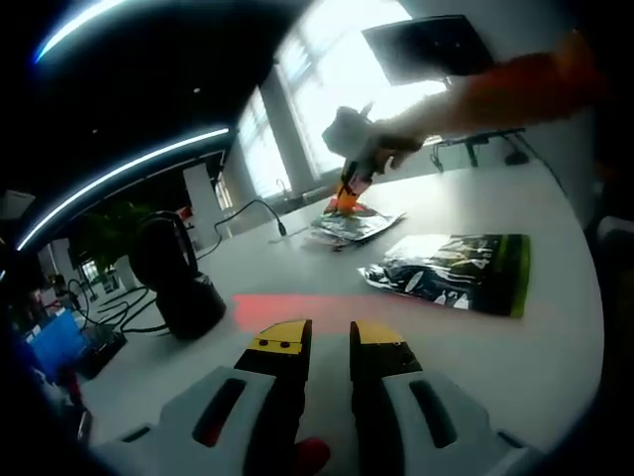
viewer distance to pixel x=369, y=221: 14.8 inches
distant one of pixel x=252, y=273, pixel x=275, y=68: pixel x=275, y=68
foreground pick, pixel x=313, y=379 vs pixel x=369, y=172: pixel x=313, y=379
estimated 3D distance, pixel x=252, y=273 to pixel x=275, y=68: 108.8 inches
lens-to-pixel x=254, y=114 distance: 116.3 inches
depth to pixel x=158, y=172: 124.6 inches
